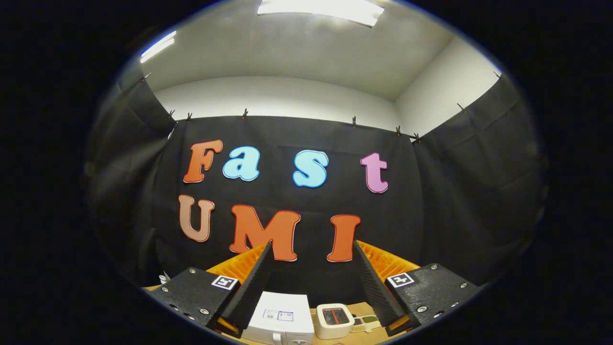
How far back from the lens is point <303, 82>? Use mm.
2418 mm
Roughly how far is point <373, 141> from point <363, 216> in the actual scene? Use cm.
53.6 cm
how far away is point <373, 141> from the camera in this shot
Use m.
0.916 m
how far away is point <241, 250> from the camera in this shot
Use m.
0.627 m
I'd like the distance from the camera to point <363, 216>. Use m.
0.725 m
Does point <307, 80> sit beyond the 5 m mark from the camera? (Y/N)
N
